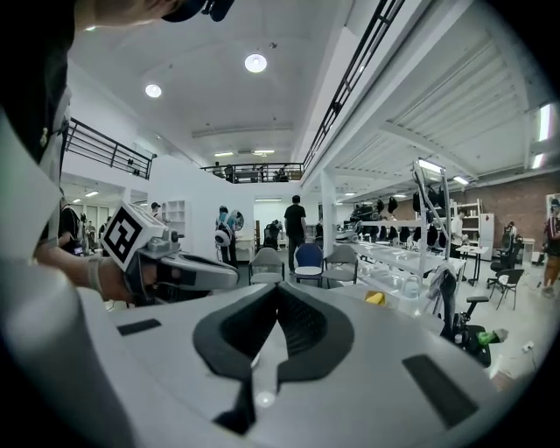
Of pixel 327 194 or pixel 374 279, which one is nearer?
pixel 374 279

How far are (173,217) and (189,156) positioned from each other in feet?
14.373

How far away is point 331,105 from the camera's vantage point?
2.396 metres

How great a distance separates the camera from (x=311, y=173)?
383.4cm

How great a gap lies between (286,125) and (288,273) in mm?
6126

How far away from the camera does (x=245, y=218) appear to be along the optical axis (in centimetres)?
379.3

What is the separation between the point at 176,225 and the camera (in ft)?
11.029

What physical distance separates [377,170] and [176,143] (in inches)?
319.21

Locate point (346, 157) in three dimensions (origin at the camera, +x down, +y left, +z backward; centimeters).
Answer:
(-131.2, -144.6, -255.9)

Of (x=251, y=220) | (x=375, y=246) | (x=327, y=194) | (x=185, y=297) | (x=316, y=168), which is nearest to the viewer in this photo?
(x=185, y=297)

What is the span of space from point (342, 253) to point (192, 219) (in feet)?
13.017

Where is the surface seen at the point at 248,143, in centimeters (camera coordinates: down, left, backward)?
(-412.6, 174.8, -659.2)

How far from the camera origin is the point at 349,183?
4.598 meters

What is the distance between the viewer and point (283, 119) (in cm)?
500.0

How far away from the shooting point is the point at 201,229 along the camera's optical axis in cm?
356.7

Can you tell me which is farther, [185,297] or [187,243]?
[187,243]

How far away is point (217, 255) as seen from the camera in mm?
3329

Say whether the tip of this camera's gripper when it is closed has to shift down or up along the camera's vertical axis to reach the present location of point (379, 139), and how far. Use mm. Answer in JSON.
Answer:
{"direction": "up", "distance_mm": 1490}

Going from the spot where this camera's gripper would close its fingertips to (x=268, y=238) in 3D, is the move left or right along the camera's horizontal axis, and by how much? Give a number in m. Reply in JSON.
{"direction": "left", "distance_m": 0.355}

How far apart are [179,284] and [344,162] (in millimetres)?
3638

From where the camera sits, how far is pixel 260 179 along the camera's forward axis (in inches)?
216.00

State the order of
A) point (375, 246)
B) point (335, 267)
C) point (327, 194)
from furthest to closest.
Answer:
point (327, 194) → point (335, 267) → point (375, 246)

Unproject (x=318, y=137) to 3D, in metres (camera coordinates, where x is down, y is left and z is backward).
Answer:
(-2.333, -1.137, -3.411)

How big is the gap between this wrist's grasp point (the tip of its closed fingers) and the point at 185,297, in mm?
164

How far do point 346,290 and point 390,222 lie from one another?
37.89 inches

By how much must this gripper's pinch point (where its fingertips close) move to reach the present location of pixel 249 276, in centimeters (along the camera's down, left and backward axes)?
(77.1, 41.2, -161.8)
